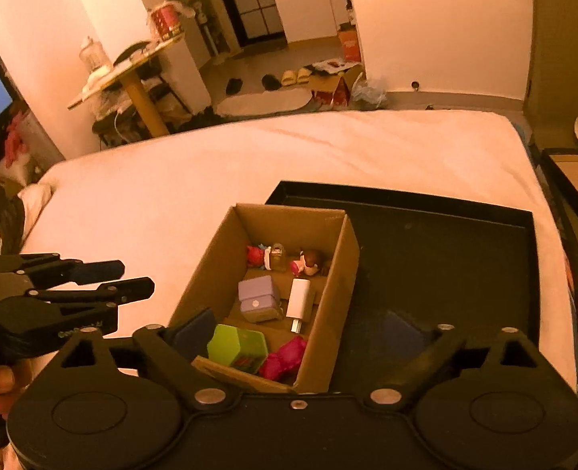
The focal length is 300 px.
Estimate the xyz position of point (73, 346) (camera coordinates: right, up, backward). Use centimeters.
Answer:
(-6.3, -3.2, -6.7)

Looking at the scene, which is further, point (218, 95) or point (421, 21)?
point (218, 95)

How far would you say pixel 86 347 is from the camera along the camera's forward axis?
7.0cm

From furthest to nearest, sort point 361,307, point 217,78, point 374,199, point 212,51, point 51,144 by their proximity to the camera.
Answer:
point 212,51, point 217,78, point 51,144, point 374,199, point 361,307

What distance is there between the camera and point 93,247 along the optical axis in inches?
24.13

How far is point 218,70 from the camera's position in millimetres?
2592

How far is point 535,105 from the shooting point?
3.339 ft

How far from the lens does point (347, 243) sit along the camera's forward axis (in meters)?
0.326

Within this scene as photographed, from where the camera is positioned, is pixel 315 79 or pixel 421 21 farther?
pixel 315 79

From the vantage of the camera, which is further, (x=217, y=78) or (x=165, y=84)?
(x=217, y=78)

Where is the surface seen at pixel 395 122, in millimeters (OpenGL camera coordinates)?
(229, 245, -586)

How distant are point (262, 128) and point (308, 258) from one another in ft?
1.472

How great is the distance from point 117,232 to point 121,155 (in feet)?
1.413

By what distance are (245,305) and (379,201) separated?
259 mm

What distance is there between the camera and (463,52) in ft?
3.655

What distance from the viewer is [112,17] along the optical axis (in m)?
1.269

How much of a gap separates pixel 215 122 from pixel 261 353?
172.8 cm

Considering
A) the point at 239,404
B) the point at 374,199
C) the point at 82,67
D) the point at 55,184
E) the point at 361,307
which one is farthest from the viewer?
the point at 82,67

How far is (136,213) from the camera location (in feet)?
2.088

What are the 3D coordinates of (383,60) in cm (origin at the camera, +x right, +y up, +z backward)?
(48.4, 90.8, -131.0)

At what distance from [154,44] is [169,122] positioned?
2.773 feet

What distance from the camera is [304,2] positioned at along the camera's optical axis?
202.3cm

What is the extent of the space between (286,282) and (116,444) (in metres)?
0.366
